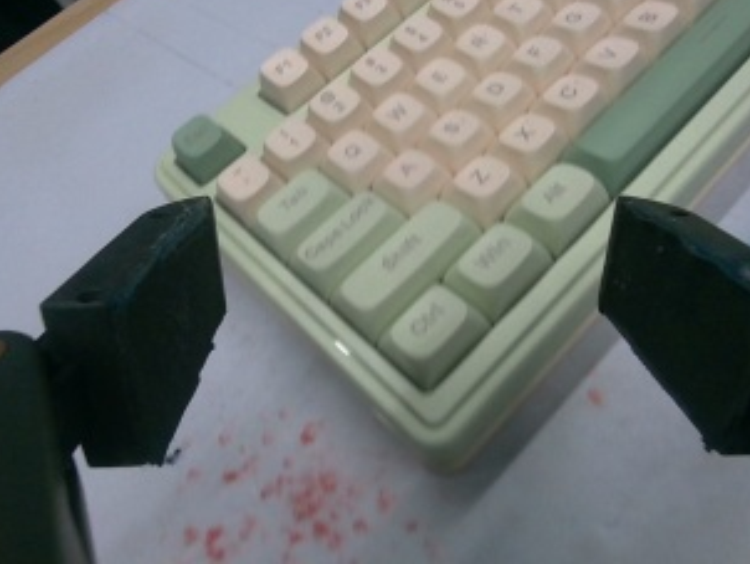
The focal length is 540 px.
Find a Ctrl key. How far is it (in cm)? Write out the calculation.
Location: (440, 326)
Opposite edges: (402, 368), (462, 302)
Size in the image = √((462 - 402)² + (368 - 302)²) = 89 px
True size ≈ 2.1 cm
Depth = focal length · true size / size in the image = 540 · 2.1 / 89 = 12.7 cm
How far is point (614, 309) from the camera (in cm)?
9.9
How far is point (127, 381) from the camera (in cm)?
7.2
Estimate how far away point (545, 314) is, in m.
0.129
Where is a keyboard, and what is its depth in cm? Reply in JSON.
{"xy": [415, 162], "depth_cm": 15.2}
